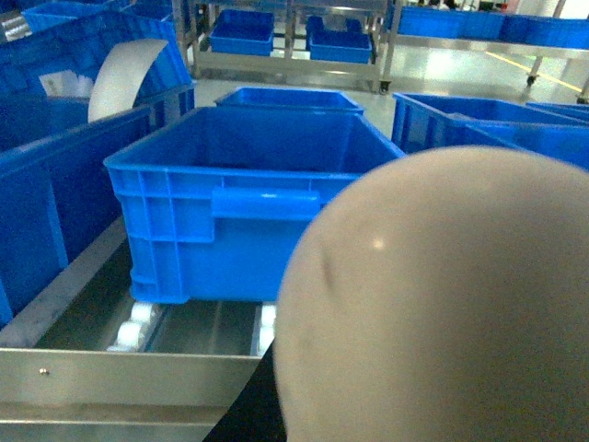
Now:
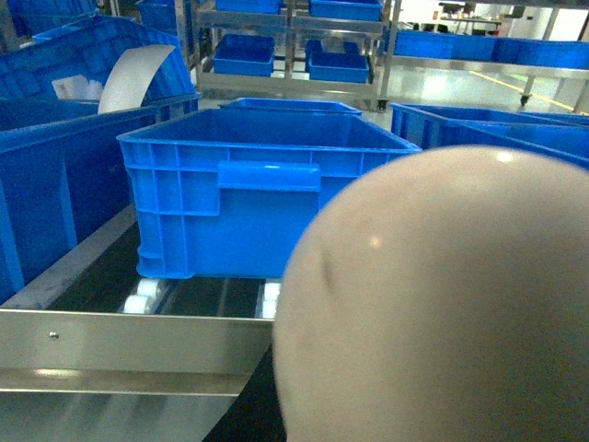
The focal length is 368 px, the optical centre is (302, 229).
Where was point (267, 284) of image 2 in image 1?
[264, 307]
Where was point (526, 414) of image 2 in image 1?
on the gripper
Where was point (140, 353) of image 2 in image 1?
[133, 388]
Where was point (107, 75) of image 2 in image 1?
[96, 72]
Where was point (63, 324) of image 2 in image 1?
[53, 362]
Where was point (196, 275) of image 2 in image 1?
[192, 298]
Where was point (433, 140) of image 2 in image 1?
[438, 138]
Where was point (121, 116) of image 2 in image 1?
[110, 123]
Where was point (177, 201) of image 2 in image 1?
[169, 227]
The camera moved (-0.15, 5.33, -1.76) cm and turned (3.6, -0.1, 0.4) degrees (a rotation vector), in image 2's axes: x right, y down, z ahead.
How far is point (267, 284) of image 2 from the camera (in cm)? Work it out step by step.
In image 1: (264, 307)
Lens distortion: small
With the camera's turn undone = (264, 307) rotated by (-3.6, 0.1, -0.4) degrees = (265, 332)
Disparity in y = 332 - 284 = 48 px
Pixels from centre = 332 - 229 = 103 px
Depth = (focal length × move down - pixels from centre × move ahead) / disparity = (368 × 5.33 - 103 × (-1.76)) / 48 = (1961.44 - (-181.28)) / 48 = 2142.72 / 48 = 44.6 cm
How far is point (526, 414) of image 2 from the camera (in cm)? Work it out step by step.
In image 1: it moves with the camera, so can't triangulate
Depth ≈ 5.8 cm
